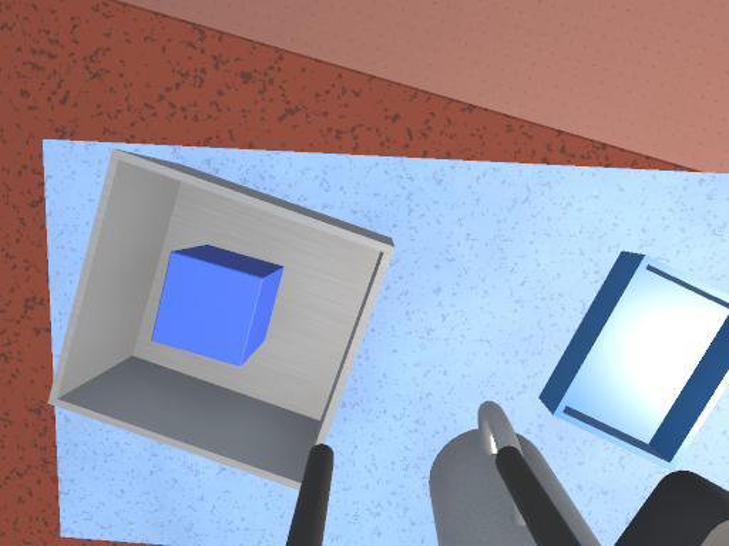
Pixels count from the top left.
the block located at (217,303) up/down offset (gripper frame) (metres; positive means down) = -0.041
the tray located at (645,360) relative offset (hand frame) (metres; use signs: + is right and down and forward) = [+0.142, -0.001, +0.105]
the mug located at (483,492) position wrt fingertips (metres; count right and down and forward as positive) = [+0.039, +0.048, +0.055]
